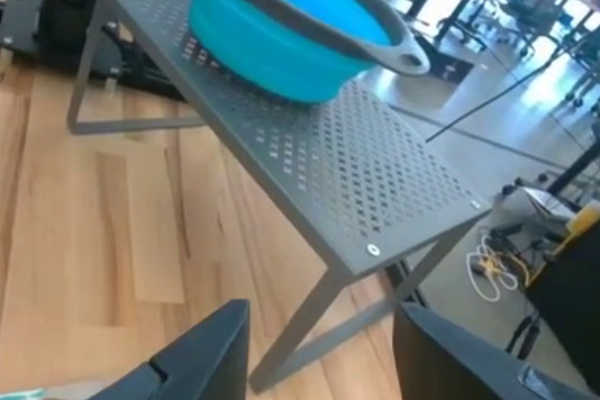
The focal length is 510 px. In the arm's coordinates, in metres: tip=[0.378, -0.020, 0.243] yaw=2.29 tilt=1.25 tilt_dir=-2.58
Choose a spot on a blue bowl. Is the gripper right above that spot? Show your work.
Blue bowl: at (282, 19)
Spot straight below the gripper: below the picture
Error right in the picture: about -0.003 m
Error up in the picture: about 0.266 m
Picture right, in the arm's axes = (cos(yaw), sin(yaw)) = (cos(2.29), sin(2.29)) = (-0.659, 0.752)
Picture up, in the arm's axes = (-sin(yaw), cos(yaw)) = (-0.752, -0.659)
Move = error right * picture right + error up * picture up = -0.003 * (-0.659, 0.752) + 0.266 * (-0.752, -0.659) = (-0.198, -0.178) m
New position = tip + move = (0.378, -0.020) + (-0.198, -0.178) = (0.180, -0.198) m
Distance to move = sqrt((-0.198)^2 + (-0.178)^2) = 0.266 m
Lined up (within 0.02 m)? 0.266 >= 0.02, so no
